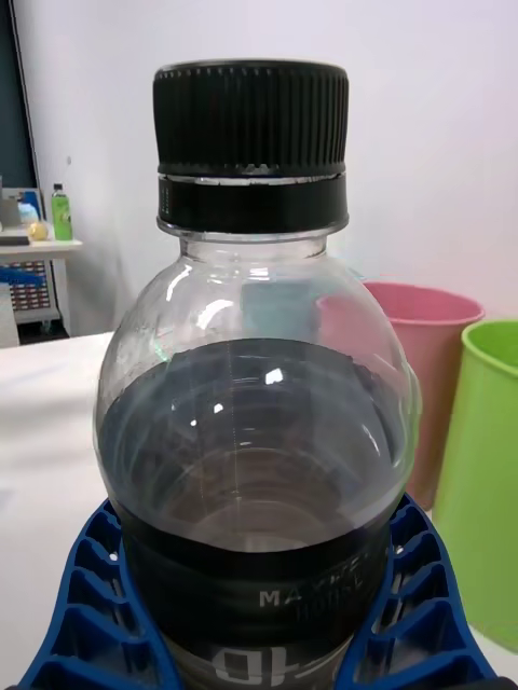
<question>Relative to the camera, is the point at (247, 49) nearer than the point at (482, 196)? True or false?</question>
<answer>False.</answer>
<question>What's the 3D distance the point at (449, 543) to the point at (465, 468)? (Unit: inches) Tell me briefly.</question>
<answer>The real-world distance between the point at (449, 543) and the point at (465, 468) is approximately 3.0 in.</answer>
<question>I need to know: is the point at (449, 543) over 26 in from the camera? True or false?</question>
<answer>False.</answer>
